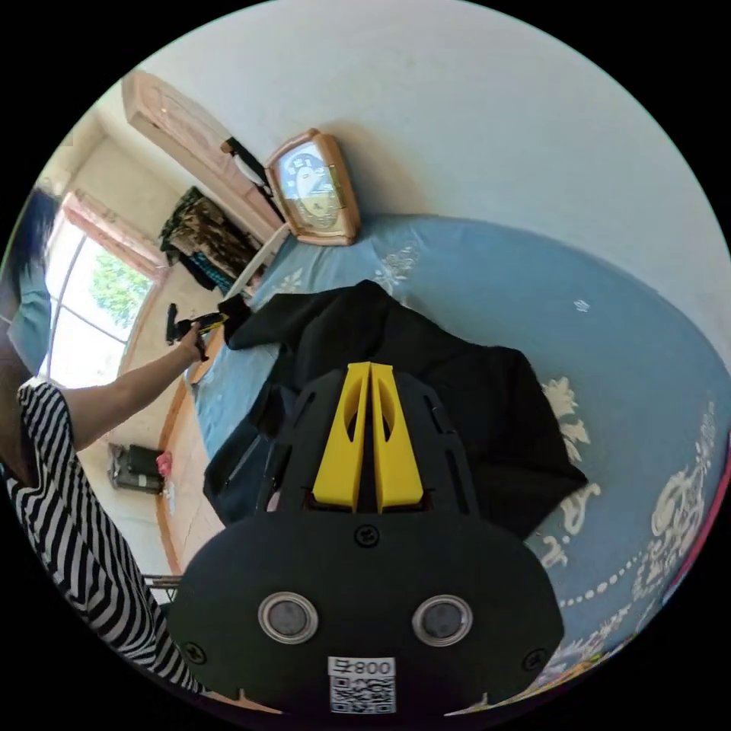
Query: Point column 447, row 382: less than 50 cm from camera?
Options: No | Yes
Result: Yes
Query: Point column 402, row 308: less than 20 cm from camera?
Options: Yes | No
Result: No
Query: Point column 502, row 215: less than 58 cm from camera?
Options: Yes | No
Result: Yes
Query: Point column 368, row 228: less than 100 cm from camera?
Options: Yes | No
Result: Yes
